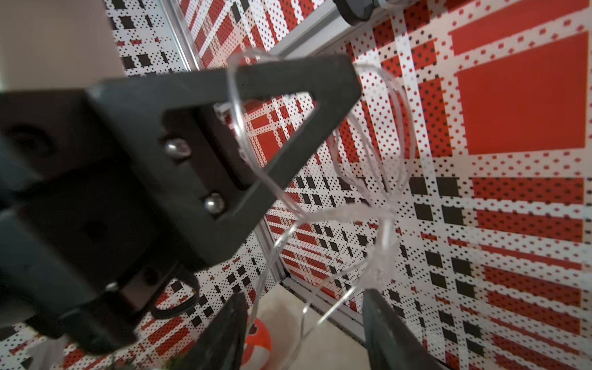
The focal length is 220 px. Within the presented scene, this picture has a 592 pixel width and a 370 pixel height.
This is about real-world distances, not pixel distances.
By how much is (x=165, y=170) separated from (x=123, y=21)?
1.882 ft

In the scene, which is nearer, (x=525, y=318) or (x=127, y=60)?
(x=525, y=318)

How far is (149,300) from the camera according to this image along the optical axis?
0.074 metres

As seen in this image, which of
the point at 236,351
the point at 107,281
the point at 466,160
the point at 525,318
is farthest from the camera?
the point at 525,318

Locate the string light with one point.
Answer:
(387, 214)

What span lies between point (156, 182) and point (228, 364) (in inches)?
2.47

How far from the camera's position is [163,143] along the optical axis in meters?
0.072

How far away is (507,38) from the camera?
152 mm

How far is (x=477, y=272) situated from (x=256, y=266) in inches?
20.66

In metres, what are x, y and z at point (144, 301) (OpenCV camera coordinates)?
(-0.048, 0.034, 0.072)

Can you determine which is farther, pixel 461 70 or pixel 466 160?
pixel 466 160

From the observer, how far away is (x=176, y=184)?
0.075m

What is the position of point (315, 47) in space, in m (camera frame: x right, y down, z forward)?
(0.021, -0.132, 0.228)

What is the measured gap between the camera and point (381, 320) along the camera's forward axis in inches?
2.98

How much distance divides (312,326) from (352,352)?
0.082m

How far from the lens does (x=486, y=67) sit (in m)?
0.167

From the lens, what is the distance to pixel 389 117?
0.799ft

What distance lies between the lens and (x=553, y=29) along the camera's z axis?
0.136m
